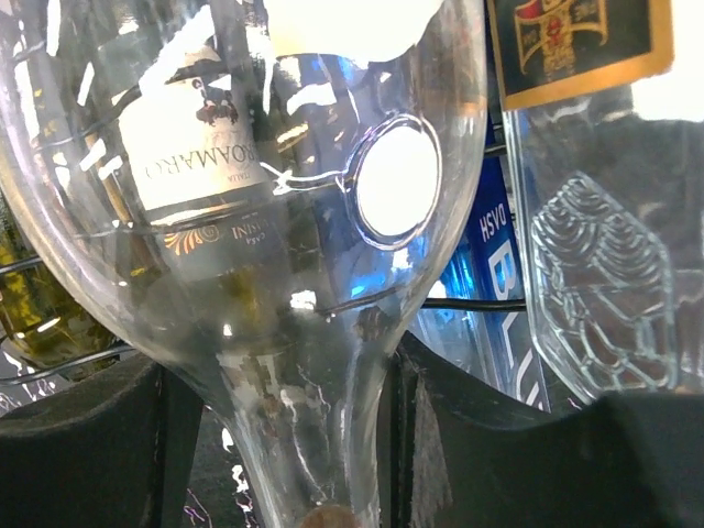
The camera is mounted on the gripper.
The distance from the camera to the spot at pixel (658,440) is 3.4 cm.
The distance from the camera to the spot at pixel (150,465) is 6.8 cm.
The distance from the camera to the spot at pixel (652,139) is 6.8 cm.
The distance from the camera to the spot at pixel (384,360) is 10.0 cm.
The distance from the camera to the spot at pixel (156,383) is 8.4 cm.
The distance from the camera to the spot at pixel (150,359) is 9.9 cm.
